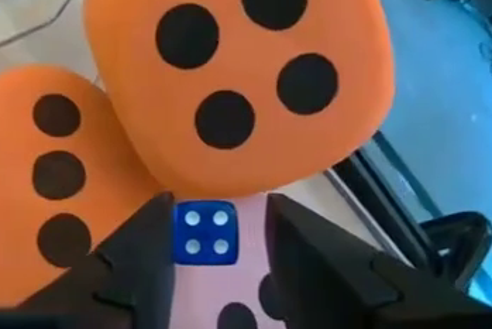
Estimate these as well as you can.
What is the fingertip distance to the small blue die in centimeters? No need to be exact.
Around 1 cm

